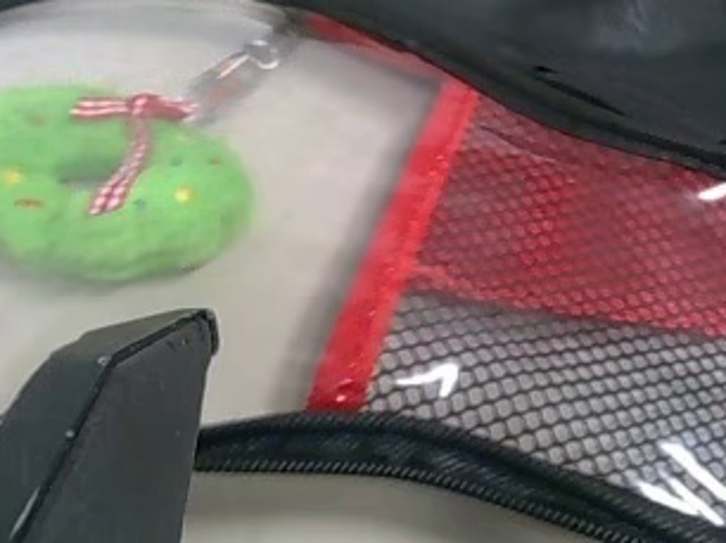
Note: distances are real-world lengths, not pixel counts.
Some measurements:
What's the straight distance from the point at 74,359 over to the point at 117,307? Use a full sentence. The estimated distance from the point at 117,307 to the point at 74,359 is 0.137 m.
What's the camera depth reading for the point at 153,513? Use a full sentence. In camera coordinates, the point at 153,513 has a depth of 0.085 m.
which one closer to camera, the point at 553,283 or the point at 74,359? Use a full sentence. Checking the point at 553,283 against the point at 74,359, the one with less depth is the point at 74,359.
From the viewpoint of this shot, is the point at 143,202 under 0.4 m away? yes
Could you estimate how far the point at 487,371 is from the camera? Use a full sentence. From where the picture was taken, the point at 487,371 is about 0.199 m away.
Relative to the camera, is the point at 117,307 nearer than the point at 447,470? no
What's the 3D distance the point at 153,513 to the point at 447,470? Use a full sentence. The point at 153,513 and the point at 447,470 sit about 0.101 m from each other.
